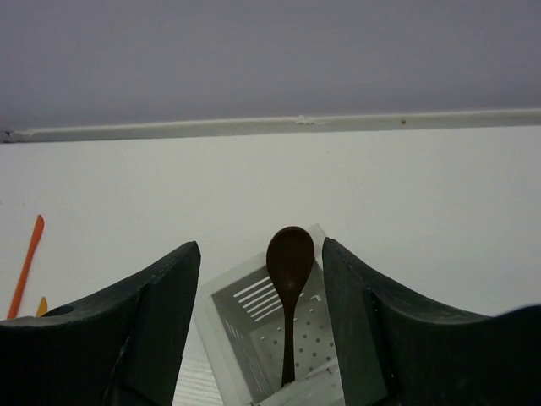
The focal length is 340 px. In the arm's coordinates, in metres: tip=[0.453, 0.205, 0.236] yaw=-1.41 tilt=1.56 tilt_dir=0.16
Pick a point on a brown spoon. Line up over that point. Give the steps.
Brown spoon: at (290, 251)
Where the gripper would land: (296, 324)
Error right in the image: about 0.003 m
Error up in the image: about 0.032 m
Image right, in the arm's axes = (cos(yaw), sin(yaw)) = (cos(-1.41), sin(-1.41)) = (0.160, -0.987)
Image up, in the arm's axes = (-sin(yaw), cos(yaw)) = (0.987, 0.160)
Move = error right * image right + error up * image up = 0.003 * (0.160, -0.987) + 0.032 * (0.987, 0.160) = (0.032, 0.002) m
Goal = tip + move = (0.453, 0.205) + (0.032, 0.002) = (0.485, 0.207) m
Length of the move = sqrt(0.032^2 + 0.002^2) = 0.032 m
Already lined up (within 0.02 m)? 0.032 >= 0.02, so no
